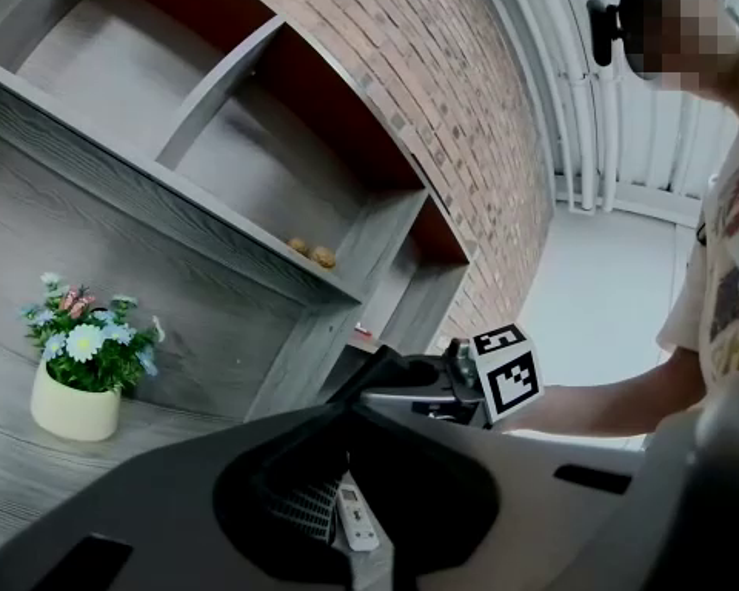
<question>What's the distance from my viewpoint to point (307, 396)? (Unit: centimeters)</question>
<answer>It's about 33.0 centimeters away.</answer>
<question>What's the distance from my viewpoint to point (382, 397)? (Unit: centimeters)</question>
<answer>It's about 22.3 centimeters away.</answer>
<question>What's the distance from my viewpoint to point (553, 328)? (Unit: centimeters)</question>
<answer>It's about 149.3 centimeters away.</answer>
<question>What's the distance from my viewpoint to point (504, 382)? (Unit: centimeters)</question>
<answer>It's about 20.1 centimeters away.</answer>
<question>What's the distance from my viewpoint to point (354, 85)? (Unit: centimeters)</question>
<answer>It's about 22.3 centimeters away.</answer>
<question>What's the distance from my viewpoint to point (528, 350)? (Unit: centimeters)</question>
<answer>It's about 19.9 centimeters away.</answer>
